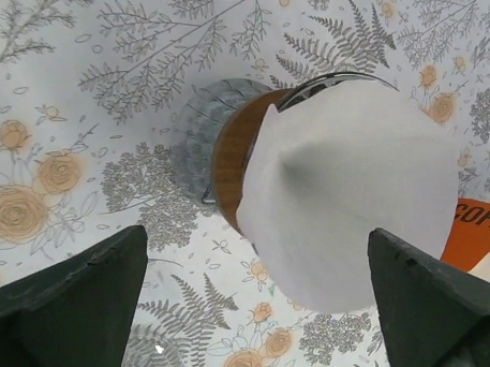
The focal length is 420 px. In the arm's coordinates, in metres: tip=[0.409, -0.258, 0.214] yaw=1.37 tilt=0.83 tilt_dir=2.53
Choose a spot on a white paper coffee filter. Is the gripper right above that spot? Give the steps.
White paper coffee filter: pixel (324, 209)
Spot straight below the gripper: (232, 222)
Gap right in the image ~ 0.073 m
Gap up in the image ~ -0.008 m (measured parallel to the ground, though from here the point appears above the landing spot)
Image right, in the arm's axes = (cos(yaw), sin(yaw)) = (cos(1.37), sin(1.37)) = (0.199, 0.980)
Image up, in the arm's axes = (-sin(yaw), cos(yaw)) = (-0.980, 0.199)
Move = gap right * image right + gap up * image up = 0.073 * (0.199, 0.980) + (-0.008) * (-0.980, 0.199) = (0.022, 0.070) m
Target = tip + move = (0.409, -0.258) + (0.022, 0.070) = (0.431, -0.188) m
Distance to move = sqrt(0.022**2 + 0.070**2) = 0.073 m
Lined up (within 0.02 m)? 0.073 >= 0.02, so no
